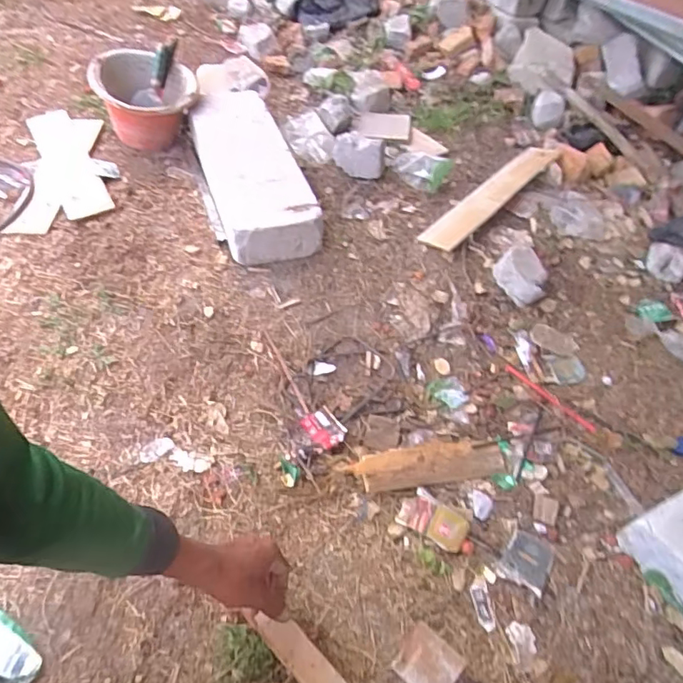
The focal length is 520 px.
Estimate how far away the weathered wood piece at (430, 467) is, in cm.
86.5
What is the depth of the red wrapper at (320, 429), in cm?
89.6
